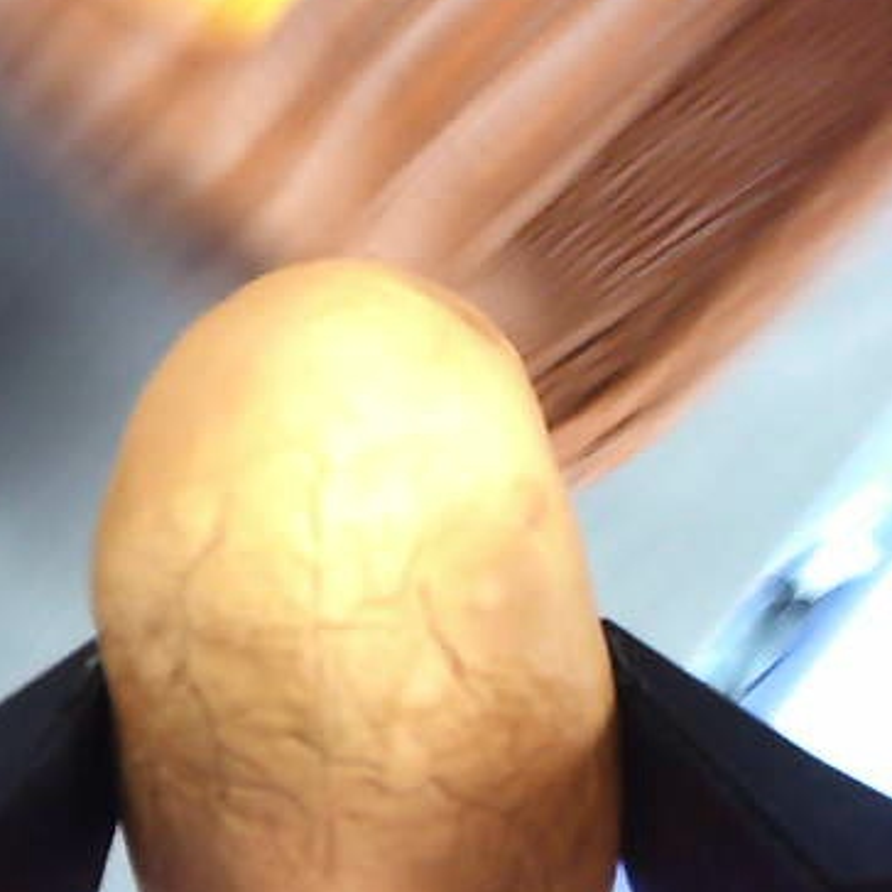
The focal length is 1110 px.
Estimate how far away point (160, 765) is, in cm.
10.2
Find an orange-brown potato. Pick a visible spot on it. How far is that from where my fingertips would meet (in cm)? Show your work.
Where the fingertips would meet: at (360, 659), depth ≈ 13.3 cm
Orange-brown potato: at (356, 665), depth ≈ 9.3 cm
Ahead = object depth − fingertip depth = 9.3 − 13.3 = -4.0 cm
Right of the fingertips ≈ 0.0 cm
Down from the fingertips ≈ -0.8 cm
Straight-line distance = √(ahead² + right² + down²) = √((-4.0)² + 0.0² + (-0.8)²) = 4.1 cm
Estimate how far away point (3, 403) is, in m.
0.299
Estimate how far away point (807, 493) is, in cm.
38.2
